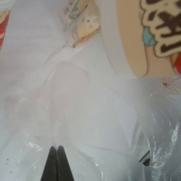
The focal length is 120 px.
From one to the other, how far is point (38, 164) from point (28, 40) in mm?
314

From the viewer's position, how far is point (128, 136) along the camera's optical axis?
0.47m

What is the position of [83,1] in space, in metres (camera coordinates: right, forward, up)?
(-0.021, 0.356, 0.246)

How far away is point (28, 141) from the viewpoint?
26.5cm

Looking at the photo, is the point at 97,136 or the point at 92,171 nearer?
the point at 92,171

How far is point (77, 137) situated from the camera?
353mm

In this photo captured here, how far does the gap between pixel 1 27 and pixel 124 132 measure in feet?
1.51

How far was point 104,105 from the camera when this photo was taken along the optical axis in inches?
17.80

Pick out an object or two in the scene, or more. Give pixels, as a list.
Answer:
- clear carrier bag (158,129)

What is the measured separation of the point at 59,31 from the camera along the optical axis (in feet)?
1.36

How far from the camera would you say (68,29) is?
0.44 meters

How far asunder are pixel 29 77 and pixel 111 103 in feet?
0.98

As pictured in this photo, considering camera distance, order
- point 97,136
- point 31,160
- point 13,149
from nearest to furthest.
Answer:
point 13,149
point 31,160
point 97,136

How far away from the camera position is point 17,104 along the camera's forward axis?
0.27 m

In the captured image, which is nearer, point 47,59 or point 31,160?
point 31,160

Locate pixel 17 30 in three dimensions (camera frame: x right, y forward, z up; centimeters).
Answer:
(-21.1, 30.9, 16.7)

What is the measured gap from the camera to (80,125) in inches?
14.52

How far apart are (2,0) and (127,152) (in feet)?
1.64
